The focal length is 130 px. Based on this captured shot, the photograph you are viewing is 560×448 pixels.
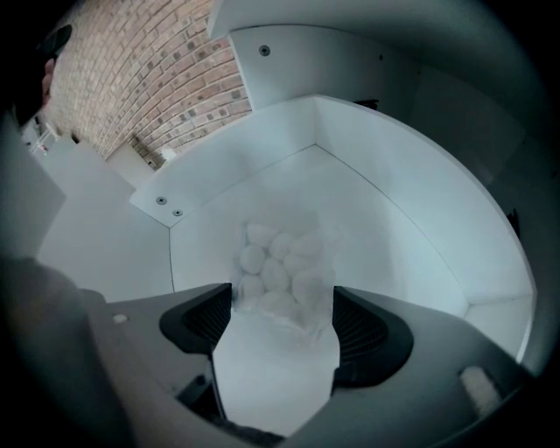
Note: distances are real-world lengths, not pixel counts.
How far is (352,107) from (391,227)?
0.128 metres

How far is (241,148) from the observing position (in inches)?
6.09

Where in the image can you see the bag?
(285,268)

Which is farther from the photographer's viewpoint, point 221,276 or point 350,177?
point 350,177

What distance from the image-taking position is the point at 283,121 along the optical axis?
150mm

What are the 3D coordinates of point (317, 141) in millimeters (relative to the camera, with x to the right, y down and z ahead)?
(53, -127, 184)

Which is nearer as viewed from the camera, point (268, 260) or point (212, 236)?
point (268, 260)

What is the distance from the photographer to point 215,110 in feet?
1.600

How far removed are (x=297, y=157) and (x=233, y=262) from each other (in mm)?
168

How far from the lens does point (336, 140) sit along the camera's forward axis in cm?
14.8

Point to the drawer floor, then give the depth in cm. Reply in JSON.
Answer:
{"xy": [385, 227], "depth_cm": 11.3}

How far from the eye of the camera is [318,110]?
14.1 cm

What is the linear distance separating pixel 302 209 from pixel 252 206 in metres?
0.062

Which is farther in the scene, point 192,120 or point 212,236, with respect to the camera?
point 192,120

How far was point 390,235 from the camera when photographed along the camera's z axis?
0.109 m

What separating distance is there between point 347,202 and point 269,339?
0.515 ft

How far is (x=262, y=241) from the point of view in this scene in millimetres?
134

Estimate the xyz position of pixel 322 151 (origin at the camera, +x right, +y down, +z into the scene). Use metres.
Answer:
(0.059, -0.107, 0.181)

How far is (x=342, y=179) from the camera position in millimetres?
150
